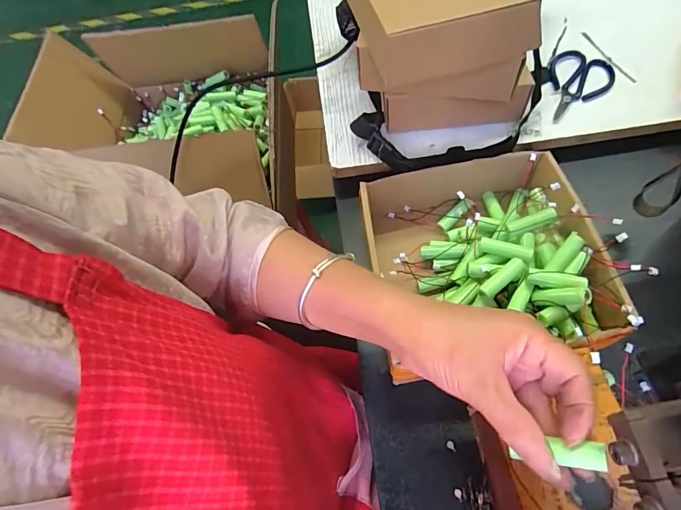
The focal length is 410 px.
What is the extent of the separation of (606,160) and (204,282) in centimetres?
48.0

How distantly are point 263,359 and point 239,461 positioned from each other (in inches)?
3.60

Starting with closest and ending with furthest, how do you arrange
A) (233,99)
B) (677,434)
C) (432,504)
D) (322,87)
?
(677,434)
(432,504)
(322,87)
(233,99)

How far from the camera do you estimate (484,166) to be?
42.2 centimetres

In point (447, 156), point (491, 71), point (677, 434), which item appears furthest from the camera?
point (447, 156)

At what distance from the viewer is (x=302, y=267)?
1.033ft

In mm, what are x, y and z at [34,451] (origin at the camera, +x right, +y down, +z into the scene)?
(-114, 74, 163)

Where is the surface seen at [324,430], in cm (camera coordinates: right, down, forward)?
(-1.3, 16.4, 38.3)

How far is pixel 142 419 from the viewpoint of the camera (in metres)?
0.194

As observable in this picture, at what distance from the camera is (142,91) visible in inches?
32.41

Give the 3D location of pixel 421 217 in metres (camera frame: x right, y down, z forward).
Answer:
(0.092, -0.043, 0.455)

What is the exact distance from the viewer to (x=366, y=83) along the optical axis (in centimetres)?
43.5

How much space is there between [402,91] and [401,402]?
313 millimetres

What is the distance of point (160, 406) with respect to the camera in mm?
200

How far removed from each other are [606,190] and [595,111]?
0.096 metres

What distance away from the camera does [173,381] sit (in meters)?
0.216

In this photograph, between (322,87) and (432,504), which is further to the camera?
(322,87)

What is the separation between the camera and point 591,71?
497mm

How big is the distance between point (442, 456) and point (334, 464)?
0.103m

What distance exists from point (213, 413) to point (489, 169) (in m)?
0.352

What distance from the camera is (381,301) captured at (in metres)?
0.255

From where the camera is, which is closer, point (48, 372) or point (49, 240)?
point (48, 372)

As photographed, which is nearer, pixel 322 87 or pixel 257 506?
pixel 257 506
